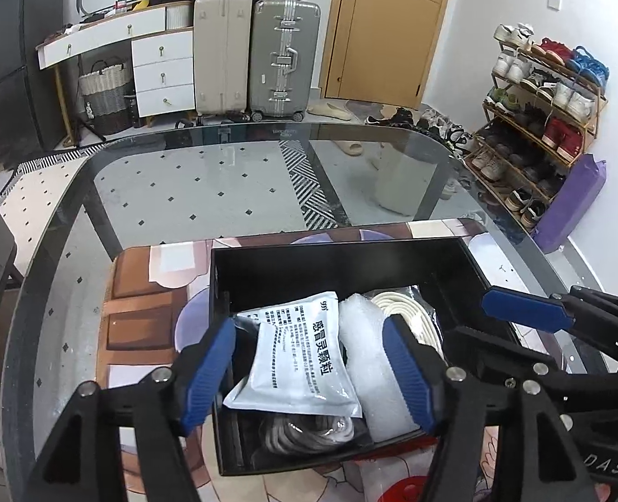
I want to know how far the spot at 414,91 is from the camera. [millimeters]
1977 millimeters
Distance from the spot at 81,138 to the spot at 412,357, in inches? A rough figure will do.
82 inches
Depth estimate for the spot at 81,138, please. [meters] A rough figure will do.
1.26 meters
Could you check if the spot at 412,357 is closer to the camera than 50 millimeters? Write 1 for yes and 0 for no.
0
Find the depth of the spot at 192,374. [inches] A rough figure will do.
3 inches
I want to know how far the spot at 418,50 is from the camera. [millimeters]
1672 millimeters
